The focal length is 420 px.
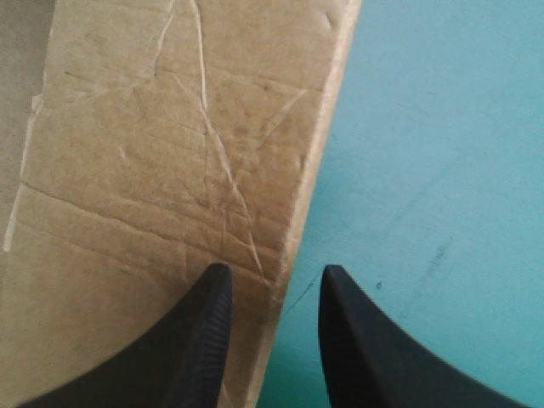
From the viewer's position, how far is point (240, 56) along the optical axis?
0.391ft

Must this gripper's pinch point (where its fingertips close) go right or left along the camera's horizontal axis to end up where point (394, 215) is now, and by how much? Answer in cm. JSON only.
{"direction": "right", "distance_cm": 6.4}

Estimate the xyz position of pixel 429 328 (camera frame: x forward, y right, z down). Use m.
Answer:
(0.232, 0.087, 0.079)

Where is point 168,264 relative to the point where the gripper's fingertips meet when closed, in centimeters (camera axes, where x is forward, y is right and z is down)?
(0.5, -3.2, -0.8)

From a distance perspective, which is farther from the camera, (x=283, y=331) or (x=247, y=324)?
(x=283, y=331)

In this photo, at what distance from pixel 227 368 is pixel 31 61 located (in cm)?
16.7

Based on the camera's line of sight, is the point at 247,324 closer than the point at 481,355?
Yes

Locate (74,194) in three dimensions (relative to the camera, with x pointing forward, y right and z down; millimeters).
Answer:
(133, -62, 3)

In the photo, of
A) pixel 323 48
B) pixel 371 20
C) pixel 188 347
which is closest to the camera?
pixel 188 347

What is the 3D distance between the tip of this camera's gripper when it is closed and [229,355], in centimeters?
2.3

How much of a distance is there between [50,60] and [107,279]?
0.232 ft

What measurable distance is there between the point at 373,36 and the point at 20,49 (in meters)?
0.168

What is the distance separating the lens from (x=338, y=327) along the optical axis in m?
0.096

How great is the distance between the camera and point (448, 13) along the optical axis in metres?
0.211

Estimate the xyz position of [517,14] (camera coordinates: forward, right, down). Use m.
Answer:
(0.213, 0.124, -0.085)

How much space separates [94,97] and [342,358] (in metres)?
0.103

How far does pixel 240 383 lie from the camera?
0.125m

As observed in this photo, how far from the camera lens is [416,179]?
8.67 inches

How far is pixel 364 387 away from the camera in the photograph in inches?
2.89

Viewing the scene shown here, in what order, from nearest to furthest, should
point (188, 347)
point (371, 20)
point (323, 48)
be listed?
point (188, 347) < point (323, 48) < point (371, 20)

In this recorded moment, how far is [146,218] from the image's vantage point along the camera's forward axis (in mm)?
128

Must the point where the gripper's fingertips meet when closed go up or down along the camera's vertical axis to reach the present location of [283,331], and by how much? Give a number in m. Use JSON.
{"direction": "down", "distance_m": 0.048}

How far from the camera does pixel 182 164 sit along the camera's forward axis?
125mm

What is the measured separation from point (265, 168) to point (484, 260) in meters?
0.166

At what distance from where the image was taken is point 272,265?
119mm

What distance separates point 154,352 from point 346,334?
0.039m

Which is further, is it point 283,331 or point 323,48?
point 283,331
